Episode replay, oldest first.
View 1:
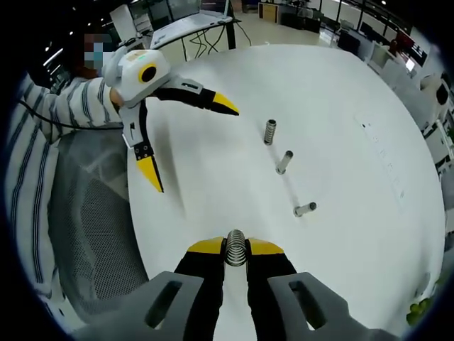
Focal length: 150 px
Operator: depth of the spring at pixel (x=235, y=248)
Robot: The camera is 4.1in from the spring at pixel (x=235, y=248).
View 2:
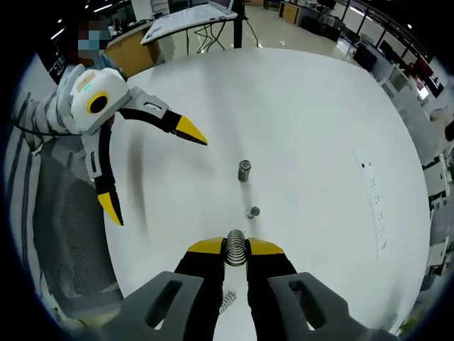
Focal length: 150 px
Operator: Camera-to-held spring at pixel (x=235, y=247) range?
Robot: Roughly 4.0in from the viewpoint.
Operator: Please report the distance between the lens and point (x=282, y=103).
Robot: Depth: 11.7in.
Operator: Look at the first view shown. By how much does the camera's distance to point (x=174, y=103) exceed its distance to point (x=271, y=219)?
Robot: It's 4.4in farther away.
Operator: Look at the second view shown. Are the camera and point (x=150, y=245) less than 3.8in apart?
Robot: no
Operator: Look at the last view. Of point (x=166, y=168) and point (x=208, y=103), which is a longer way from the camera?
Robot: Probably point (x=208, y=103).
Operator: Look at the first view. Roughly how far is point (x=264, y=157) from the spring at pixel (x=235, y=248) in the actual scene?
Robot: They're about 7.3in apart.
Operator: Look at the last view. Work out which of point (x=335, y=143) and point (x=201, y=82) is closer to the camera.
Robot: Going with point (x=335, y=143).
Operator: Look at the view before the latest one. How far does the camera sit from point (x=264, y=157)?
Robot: That's 10.2in.
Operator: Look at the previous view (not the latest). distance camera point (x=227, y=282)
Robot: Roughly 7.4in from the viewpoint.
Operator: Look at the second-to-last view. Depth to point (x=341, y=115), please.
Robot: Depth: 11.3in.
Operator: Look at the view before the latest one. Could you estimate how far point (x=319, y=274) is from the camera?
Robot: The depth is 7.0in.
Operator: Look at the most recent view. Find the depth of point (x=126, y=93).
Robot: It's roughly 5.0in from the lens.
